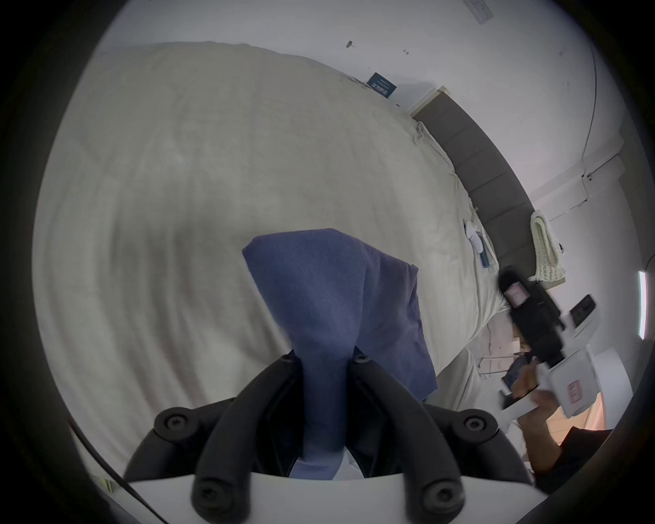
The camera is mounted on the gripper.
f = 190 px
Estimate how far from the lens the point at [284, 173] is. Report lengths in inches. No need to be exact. 9 inches
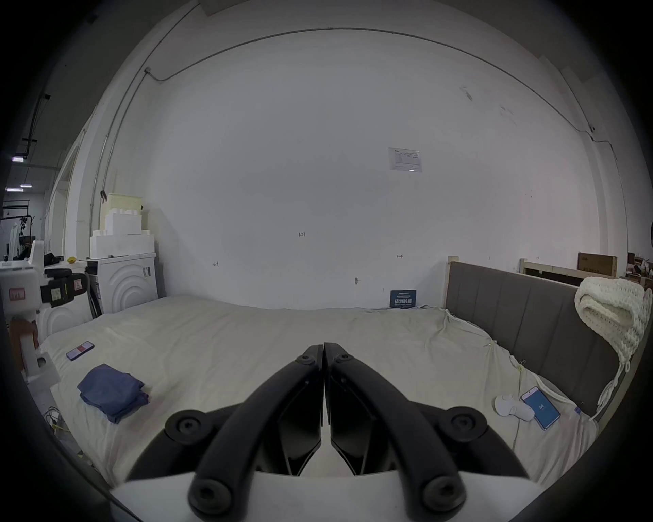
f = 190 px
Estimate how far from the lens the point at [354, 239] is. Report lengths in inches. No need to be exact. 46 inches
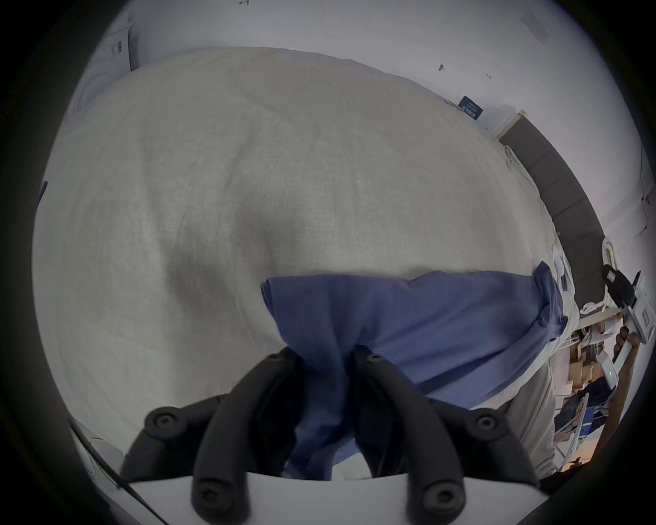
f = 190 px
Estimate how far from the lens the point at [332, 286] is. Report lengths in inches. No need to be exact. 5 inches
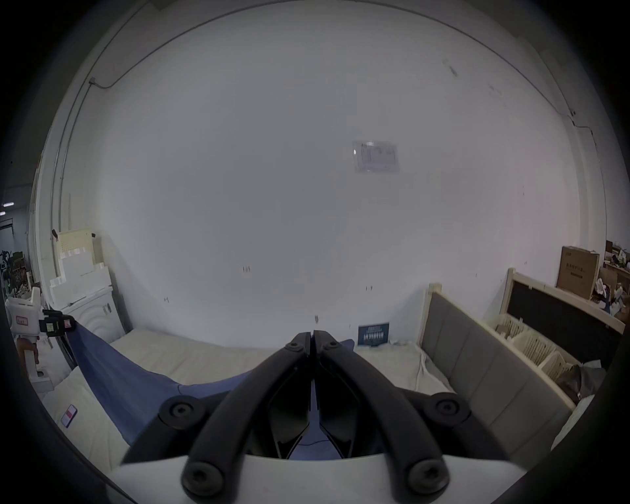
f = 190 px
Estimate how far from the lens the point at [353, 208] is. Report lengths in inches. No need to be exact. 34 inches
